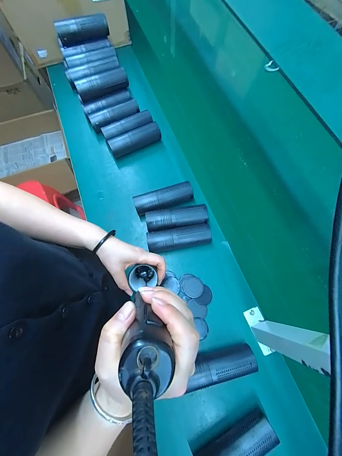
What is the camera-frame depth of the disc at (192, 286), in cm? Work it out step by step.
Edge pixels: (192, 276), (192, 298)
Physical size across the line of sight ≈ 5.5 cm
Size in pixels = 298 - 276 = 22 px
Focal length ≈ 200 px
Distance from the camera = focal length × physical size / size in pixels = 200 × 5.5 / 22 = 50.0 cm
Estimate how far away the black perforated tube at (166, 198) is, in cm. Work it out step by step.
Edge pixels: (134, 206), (192, 189)
Physical size across the line of sight ≈ 17.2 cm
Size in pixels = √((192 - 134)² + (206 - 189)²) = 60 px
Distance from the camera = focal length × physical size / size in pixels = 200 × 17.2 / 60 = 57.3 cm
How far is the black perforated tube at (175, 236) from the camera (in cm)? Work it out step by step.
Edge pixels: (147, 244), (211, 233)
Physical size across the line of sight ≈ 17.0 cm
Size in pixels = √((211 - 147)² + (244 - 233)²) = 65 px
Distance from the camera = focal length × physical size / size in pixels = 200 × 17.0 / 65 = 52.3 cm
